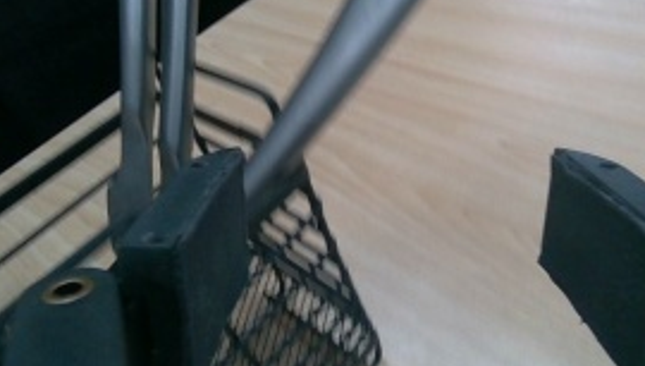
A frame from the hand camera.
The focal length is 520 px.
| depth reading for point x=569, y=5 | 15.2 inches |
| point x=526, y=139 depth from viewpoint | 11.9 inches |
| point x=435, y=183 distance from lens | 11.7 inches |
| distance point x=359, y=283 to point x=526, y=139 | 5.2 inches |
